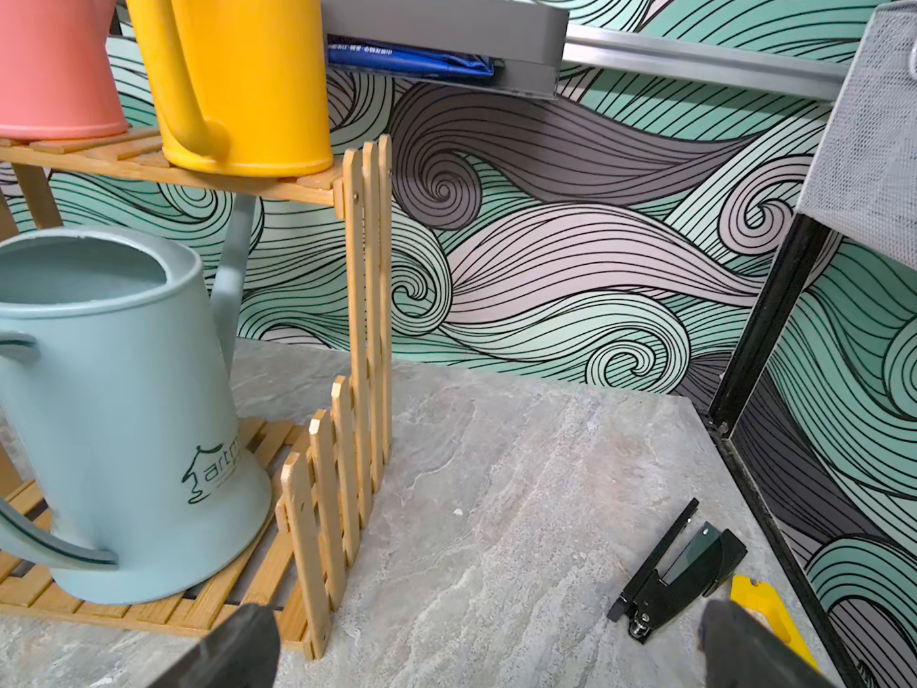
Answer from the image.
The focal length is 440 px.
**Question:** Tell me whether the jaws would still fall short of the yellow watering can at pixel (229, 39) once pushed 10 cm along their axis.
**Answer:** Yes.

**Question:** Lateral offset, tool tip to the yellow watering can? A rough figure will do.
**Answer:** 12 cm left.

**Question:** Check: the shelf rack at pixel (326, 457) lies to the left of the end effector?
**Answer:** Yes.

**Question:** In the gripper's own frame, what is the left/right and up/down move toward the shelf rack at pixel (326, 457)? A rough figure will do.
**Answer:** 10 cm left / 8 cm down.

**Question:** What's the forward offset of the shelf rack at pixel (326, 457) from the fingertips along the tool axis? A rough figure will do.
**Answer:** 16 cm.

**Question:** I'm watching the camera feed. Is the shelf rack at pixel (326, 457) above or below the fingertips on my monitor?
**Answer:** Above.

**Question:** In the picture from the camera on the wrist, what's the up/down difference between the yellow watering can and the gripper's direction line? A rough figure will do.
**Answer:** 13 cm up.

